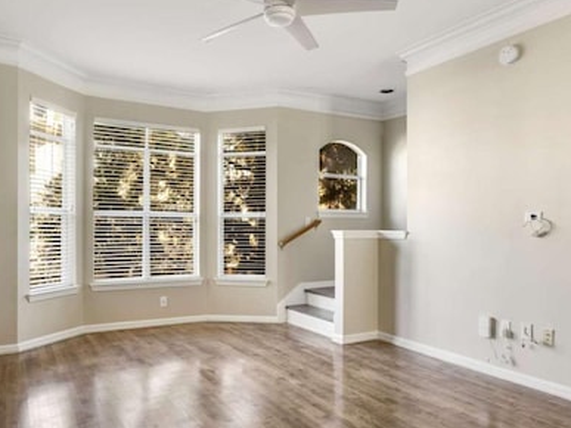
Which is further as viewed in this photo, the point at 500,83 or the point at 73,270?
the point at 73,270

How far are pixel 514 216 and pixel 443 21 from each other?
5.74ft

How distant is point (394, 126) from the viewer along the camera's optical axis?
6.90 m

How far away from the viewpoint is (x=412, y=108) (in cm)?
494

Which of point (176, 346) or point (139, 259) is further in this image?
point (139, 259)

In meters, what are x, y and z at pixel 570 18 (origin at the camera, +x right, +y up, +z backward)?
(2.07, 1.42, -3.56)

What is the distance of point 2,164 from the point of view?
4.49 metres

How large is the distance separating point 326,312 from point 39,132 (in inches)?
148

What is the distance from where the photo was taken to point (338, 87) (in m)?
6.09

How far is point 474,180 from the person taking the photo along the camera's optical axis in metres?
4.25

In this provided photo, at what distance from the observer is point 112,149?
18.6 feet

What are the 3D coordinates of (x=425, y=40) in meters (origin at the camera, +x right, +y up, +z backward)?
(1.30, 1.61, -4.53)

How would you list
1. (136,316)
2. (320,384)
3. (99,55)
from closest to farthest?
(320,384), (99,55), (136,316)

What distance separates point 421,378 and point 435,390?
0.27 meters

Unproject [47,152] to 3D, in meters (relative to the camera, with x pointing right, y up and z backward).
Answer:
(-2.53, 0.65, -5.06)

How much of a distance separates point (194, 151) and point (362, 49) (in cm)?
256

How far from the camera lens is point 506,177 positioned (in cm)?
397

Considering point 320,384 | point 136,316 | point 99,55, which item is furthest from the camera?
point 136,316

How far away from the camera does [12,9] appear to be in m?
3.86

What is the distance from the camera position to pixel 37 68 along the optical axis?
4804mm

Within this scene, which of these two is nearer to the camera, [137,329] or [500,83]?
[500,83]

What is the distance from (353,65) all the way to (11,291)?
4154mm

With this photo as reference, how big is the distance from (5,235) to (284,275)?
3156 millimetres
